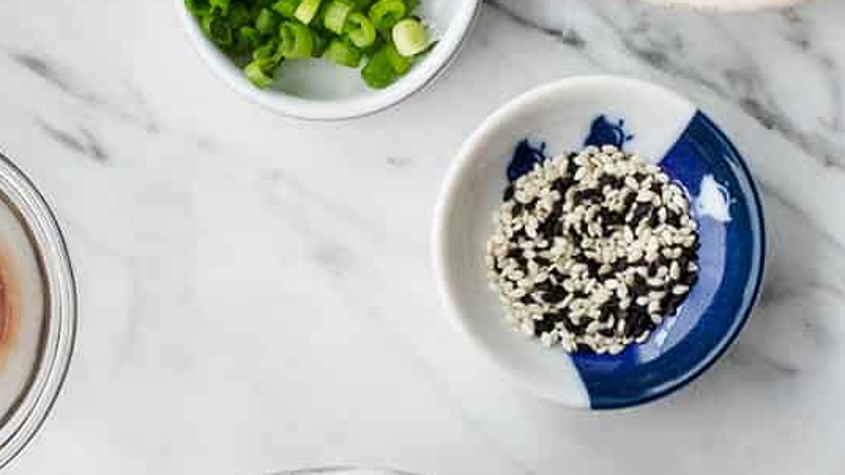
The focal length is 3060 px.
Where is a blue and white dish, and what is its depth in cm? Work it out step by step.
Location: (647, 139)
Edges: (494, 114), (718, 357)
Span in pixels = sqrt((718 - 494)^2 + (357 - 114)^2) = 330 px
True span ≈ 6.6 cm
Distance from the camera = focal length * true span / span in pixels = 3060 * 6.6 / 330 = 61.2 cm
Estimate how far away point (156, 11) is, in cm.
62.4
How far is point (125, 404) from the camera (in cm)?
62.4
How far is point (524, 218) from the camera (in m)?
0.62
